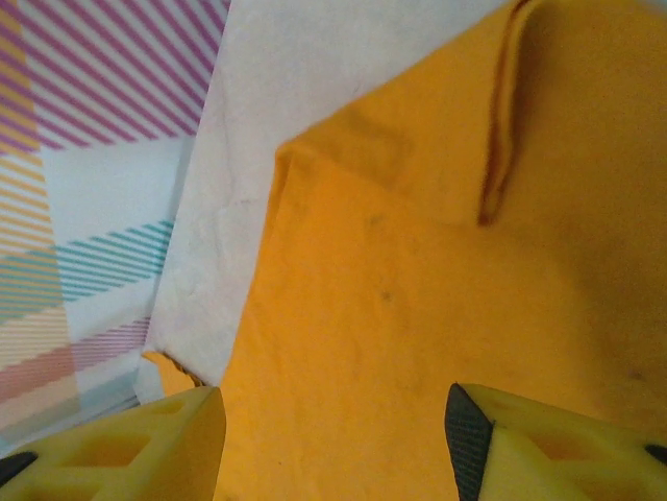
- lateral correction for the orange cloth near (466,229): right by 4.1 cm
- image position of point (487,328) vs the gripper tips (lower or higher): higher
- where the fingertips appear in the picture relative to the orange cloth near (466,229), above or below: below
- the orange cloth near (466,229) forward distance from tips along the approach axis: 4.9 cm
